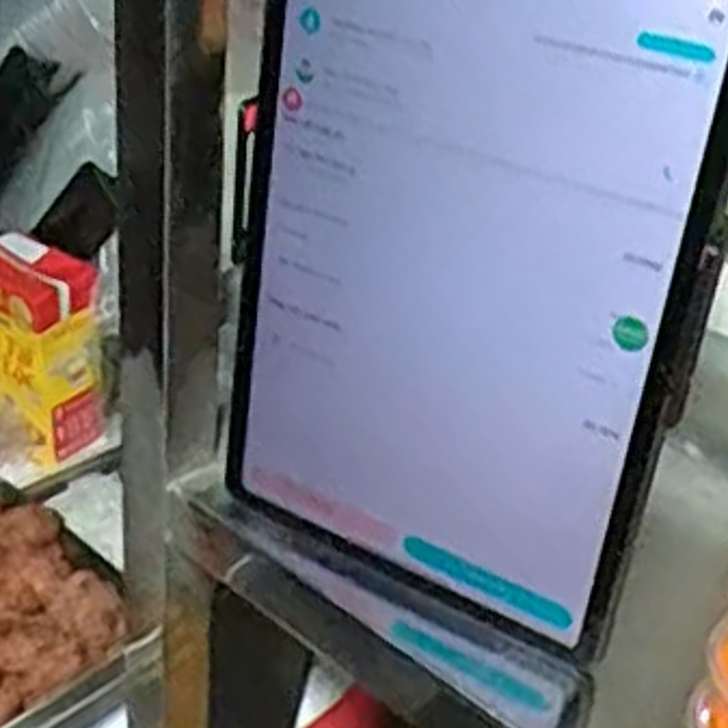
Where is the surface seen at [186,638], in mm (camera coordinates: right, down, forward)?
(-84, 130, 589)

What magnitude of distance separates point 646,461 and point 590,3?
148 millimetres

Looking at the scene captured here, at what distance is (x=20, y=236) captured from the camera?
961 mm

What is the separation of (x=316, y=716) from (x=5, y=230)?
1.502 ft

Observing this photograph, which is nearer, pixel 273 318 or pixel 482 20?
pixel 482 20

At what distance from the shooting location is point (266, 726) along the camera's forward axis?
2.568 feet

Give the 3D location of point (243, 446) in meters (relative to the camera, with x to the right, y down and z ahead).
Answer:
(-0.049, 0.033, 0.496)

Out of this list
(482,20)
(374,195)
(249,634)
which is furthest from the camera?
(249,634)

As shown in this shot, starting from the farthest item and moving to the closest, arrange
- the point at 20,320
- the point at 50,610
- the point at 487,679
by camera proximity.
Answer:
the point at 20,320, the point at 50,610, the point at 487,679

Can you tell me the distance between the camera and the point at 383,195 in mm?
424

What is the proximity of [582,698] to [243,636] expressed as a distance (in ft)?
1.08

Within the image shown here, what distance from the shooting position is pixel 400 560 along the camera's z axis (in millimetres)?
481

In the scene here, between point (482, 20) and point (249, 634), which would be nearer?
point (482, 20)

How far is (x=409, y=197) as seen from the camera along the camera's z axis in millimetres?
421

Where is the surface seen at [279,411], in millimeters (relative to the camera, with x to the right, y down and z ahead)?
(-33, 18, 482)

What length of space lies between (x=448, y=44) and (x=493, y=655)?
22.4 cm

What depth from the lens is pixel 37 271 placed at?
0.95 m

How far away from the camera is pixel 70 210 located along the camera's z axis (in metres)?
0.99

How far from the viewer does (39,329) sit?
37.72 inches

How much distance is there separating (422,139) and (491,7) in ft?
0.17

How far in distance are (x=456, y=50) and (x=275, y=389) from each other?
157 millimetres

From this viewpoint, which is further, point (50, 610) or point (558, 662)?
point (50, 610)

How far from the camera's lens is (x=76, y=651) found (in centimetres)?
64.4
